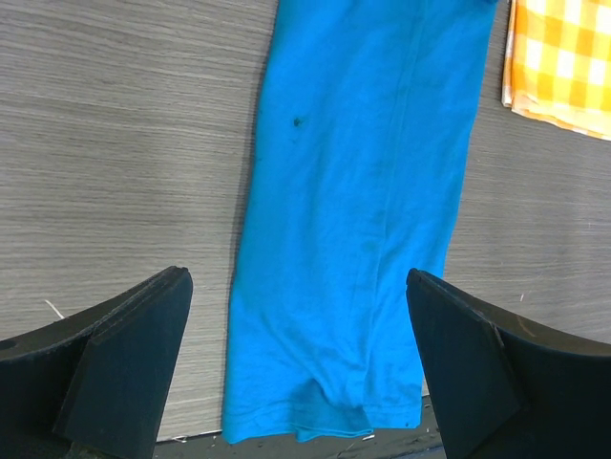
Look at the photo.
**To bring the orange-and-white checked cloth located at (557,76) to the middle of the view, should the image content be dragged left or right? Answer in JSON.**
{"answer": "left"}

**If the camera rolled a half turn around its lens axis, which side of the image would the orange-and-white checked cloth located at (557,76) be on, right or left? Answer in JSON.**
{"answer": "left"}

